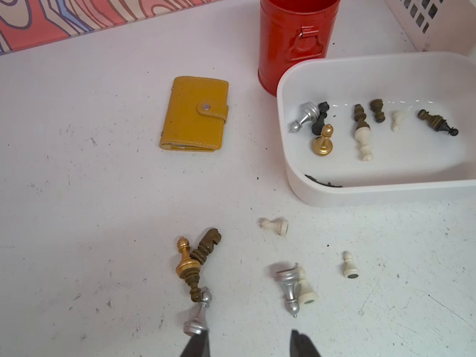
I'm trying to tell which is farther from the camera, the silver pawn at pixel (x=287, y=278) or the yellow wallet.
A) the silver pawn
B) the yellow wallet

B

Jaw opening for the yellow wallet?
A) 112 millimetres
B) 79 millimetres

B

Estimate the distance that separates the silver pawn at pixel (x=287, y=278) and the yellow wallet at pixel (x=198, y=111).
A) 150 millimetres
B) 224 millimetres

B

